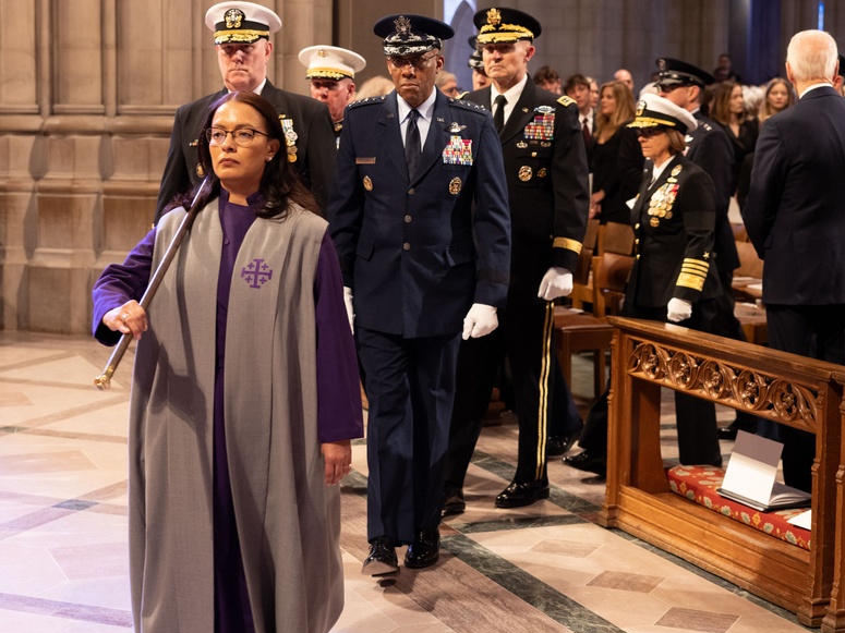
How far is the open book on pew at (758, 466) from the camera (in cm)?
513.7
